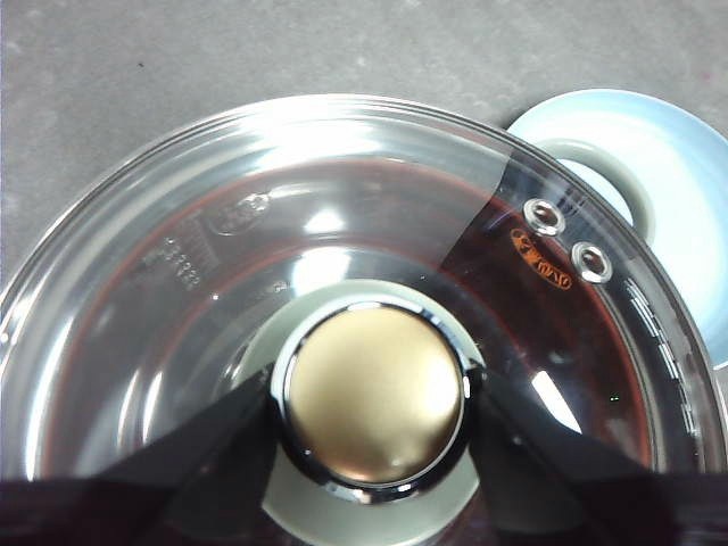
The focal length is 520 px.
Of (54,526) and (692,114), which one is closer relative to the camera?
(54,526)

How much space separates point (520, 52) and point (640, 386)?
0.318 metres

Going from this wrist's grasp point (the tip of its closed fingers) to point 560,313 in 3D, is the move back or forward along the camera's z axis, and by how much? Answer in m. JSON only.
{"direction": "forward", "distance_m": 0.066}

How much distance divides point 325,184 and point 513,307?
84 mm

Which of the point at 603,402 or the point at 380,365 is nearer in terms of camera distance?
the point at 380,365

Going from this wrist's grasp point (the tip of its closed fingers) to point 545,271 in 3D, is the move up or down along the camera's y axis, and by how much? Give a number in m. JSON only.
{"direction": "up", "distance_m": 0.031}

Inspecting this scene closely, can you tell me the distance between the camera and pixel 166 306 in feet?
0.615

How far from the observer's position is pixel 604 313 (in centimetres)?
18.4

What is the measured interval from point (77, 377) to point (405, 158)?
0.138 m

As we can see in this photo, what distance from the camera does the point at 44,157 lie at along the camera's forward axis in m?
0.339

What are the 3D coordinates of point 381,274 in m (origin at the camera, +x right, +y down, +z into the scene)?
(0.004, 0.000, 0.198)

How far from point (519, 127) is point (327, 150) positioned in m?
0.221

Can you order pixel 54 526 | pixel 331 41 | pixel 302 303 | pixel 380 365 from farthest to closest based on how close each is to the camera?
pixel 331 41
pixel 302 303
pixel 380 365
pixel 54 526

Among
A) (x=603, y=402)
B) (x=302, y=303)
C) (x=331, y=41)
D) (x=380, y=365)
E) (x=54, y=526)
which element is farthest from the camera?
(x=331, y=41)

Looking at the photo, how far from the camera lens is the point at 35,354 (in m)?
0.169

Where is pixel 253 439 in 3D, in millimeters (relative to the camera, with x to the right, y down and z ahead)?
(-25, 34, 108)

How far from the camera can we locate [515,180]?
196mm

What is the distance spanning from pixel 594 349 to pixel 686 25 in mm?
397

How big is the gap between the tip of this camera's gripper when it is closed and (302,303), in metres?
0.032

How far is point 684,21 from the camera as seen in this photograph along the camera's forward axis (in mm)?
442

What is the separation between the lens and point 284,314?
5.43 inches

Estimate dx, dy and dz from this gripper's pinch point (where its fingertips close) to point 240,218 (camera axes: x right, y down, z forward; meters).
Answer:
(-0.050, -0.050, 0.068)

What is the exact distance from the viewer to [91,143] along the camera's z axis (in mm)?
346

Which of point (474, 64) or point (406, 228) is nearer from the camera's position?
point (406, 228)

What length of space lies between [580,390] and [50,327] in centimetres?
18.2

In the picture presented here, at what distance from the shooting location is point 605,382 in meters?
0.182

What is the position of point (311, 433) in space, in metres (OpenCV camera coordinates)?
(-0.013, 0.033, 0.106)
